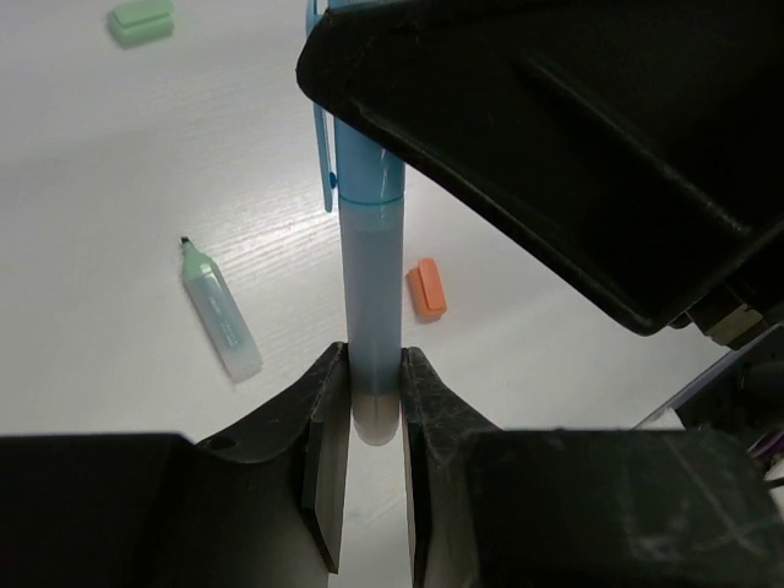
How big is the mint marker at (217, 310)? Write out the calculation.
Physical span ≈ 10.6 cm
Endpoints: (181, 237), (250, 377)
Span in pixels = √((250 - 181)² + (377 - 237)²) = 156 px
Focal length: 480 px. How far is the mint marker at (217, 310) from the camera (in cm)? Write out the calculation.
Depth = focal length × physical span / span in pixels = 480 × 10.6 / 156 = 32.6 cm
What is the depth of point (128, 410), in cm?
29.8
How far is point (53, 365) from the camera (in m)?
0.289
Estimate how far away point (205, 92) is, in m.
0.357
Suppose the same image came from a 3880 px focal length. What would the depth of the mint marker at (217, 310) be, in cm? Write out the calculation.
Depth = focal length × physical span / span in pixels = 3880 × 10.6 / 156 = 263.6 cm
